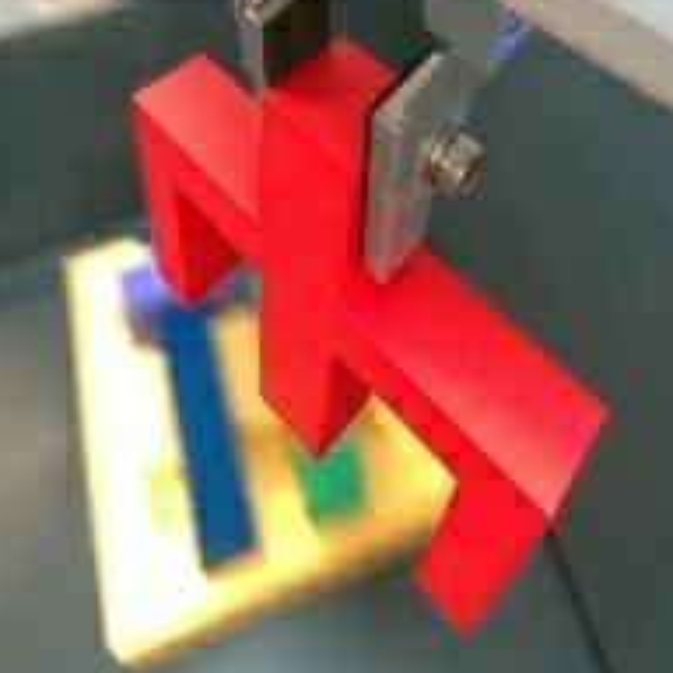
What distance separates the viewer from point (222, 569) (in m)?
0.34

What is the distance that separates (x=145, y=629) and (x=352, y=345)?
0.25 meters

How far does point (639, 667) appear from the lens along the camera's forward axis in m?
0.36

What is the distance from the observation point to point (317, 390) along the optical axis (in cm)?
17.8

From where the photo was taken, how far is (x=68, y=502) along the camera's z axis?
407 millimetres

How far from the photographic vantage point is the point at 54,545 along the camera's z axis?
0.40 m

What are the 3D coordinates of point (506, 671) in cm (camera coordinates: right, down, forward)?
(11.4, 17.0, 37.9)

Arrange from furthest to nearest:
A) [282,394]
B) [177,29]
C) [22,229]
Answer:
[22,229] → [177,29] → [282,394]

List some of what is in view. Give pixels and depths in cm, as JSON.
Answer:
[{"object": "blue block", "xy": [208, 443], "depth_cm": 34.6}, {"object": "green block", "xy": [327, 481], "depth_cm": 34.0}, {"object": "board", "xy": [152, 552], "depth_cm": 34.5}]

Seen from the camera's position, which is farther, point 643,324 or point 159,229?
point 643,324

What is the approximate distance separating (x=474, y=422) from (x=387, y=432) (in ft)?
0.81

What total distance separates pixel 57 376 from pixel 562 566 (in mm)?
411

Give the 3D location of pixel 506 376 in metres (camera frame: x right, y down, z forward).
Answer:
(0.043, 0.008, 0.143)

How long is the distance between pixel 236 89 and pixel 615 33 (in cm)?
14.3

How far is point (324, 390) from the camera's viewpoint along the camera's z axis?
175mm

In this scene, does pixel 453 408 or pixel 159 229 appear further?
pixel 159 229

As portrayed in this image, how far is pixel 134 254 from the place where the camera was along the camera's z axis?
445mm

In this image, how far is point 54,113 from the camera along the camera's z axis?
430mm
